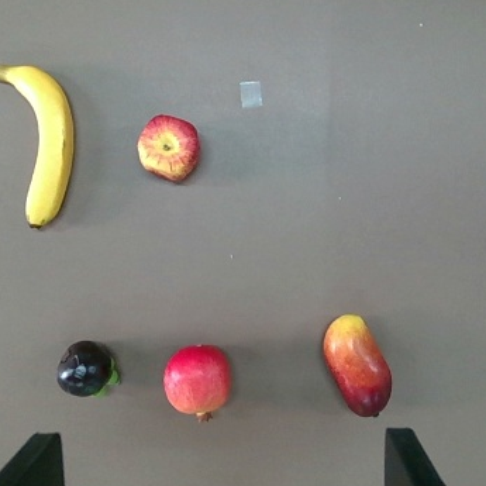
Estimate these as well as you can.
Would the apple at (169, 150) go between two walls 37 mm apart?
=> no
